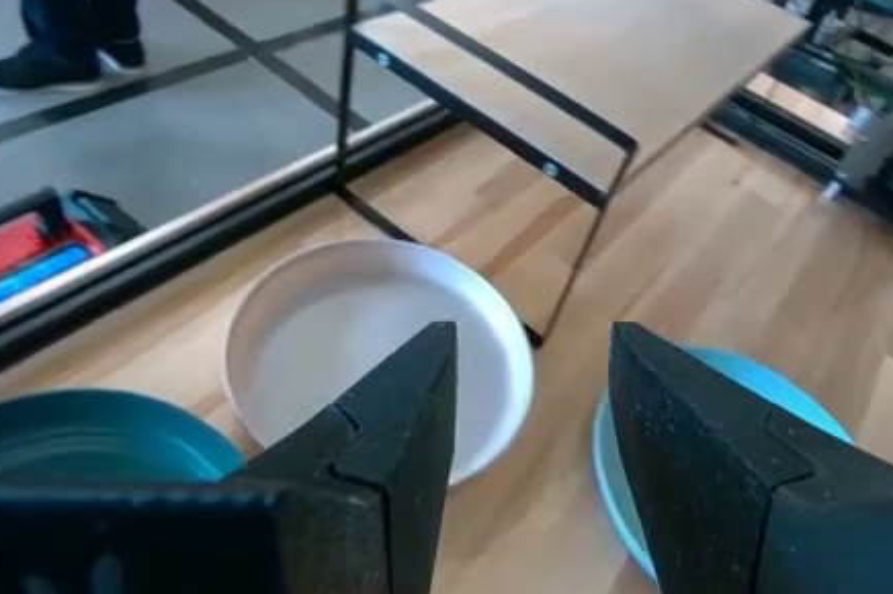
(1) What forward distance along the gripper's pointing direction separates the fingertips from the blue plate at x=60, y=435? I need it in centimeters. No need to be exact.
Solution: 18 cm.
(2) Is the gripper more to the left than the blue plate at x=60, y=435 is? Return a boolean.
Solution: False
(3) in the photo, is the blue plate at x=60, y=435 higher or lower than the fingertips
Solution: Lower.
